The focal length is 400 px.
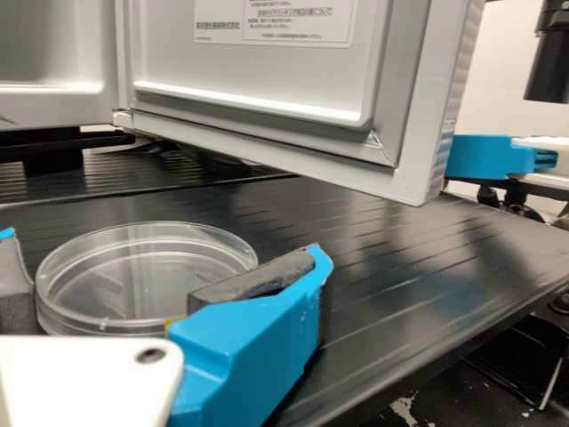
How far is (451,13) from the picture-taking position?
0.194 meters

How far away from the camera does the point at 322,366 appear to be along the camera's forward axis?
0.497 feet

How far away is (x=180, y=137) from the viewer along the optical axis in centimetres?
36.4

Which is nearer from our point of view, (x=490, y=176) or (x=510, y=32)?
(x=490, y=176)

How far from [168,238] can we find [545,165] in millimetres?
255

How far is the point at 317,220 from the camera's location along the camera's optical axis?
30.8 centimetres

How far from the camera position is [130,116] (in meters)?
0.427

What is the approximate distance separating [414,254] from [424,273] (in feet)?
0.084

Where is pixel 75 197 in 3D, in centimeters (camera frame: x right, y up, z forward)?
(-16.6, 1.2, 32.3)

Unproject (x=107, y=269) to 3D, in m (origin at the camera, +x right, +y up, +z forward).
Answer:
(-0.084, -0.028, 0.193)

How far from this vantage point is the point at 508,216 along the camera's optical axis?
0.350 m

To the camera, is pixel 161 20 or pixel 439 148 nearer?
pixel 439 148

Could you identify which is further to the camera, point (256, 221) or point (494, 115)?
point (494, 115)

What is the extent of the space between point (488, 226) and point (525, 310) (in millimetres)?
123

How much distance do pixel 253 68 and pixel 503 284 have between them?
21.1 centimetres

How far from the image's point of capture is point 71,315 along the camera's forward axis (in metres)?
0.139

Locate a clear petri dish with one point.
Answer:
(134,271)

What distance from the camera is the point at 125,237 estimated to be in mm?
216
